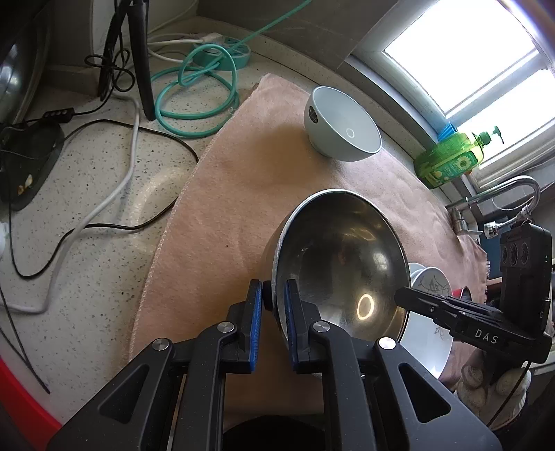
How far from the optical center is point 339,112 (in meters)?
0.251

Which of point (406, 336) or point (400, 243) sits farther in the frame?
point (406, 336)

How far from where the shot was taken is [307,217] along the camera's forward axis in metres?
0.162

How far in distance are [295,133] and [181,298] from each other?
0.750 feet

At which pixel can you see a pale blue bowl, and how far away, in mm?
(342, 126), 257 mm

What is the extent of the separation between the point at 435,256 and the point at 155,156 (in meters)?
0.485

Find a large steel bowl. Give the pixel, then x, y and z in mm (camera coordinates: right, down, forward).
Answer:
(340,263), at (60, 29, 182)

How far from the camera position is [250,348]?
0.233 ft

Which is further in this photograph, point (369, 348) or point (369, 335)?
point (369, 335)

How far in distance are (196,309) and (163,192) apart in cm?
12.4

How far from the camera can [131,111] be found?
0.204m

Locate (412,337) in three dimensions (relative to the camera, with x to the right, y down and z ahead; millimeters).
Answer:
(194, 148, 222)

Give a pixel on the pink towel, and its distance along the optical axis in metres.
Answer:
(250,194), 0.204 metres

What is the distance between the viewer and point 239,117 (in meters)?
0.214

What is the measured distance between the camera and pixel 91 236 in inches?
6.11

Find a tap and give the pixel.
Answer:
(482,197)

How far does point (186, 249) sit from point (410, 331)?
0.960 feet

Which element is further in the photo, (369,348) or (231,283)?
(231,283)

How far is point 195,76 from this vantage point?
24.8 centimetres

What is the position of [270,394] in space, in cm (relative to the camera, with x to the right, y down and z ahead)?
(-0.3, 15.3, 15.7)

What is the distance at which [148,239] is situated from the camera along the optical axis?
182mm

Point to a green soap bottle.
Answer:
(451, 160)
